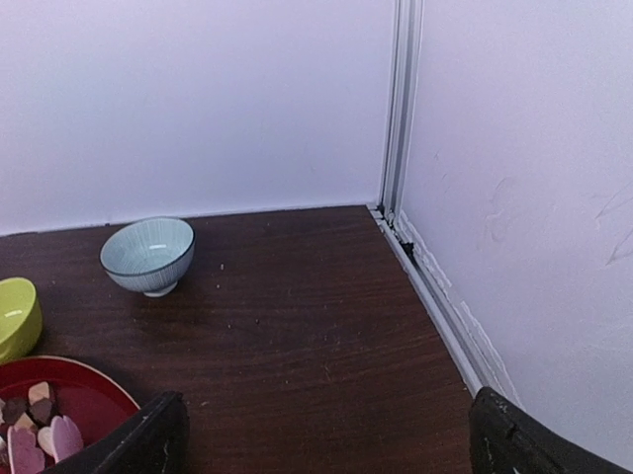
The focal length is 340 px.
### Which way is the red plate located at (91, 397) from the fingertips, left or right, and how far in cm? Don't use digits.
Twenty centimetres to the left.

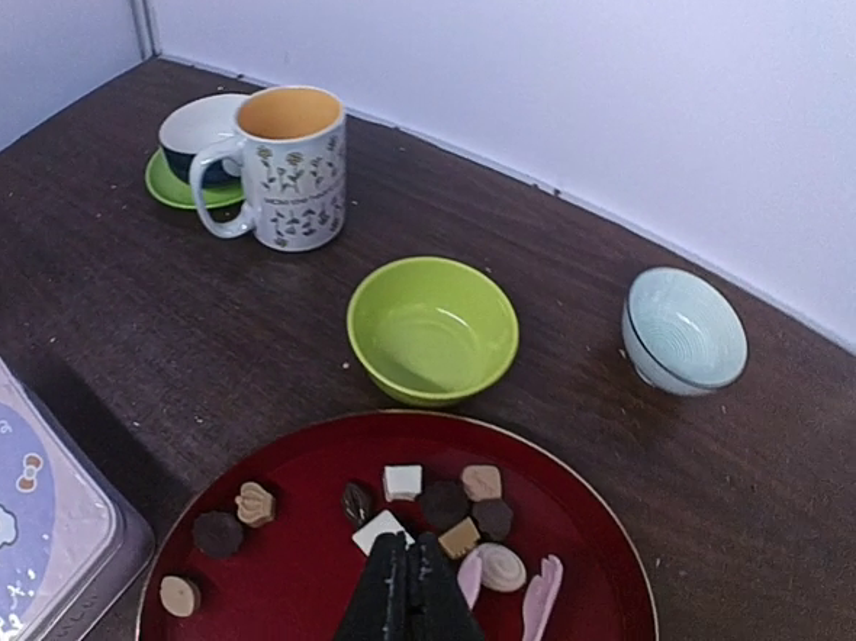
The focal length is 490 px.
### Which way is the red plate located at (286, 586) from the fingertips, left or right, and how far in cm? Don't use digits.
Seven centimetres to the left.

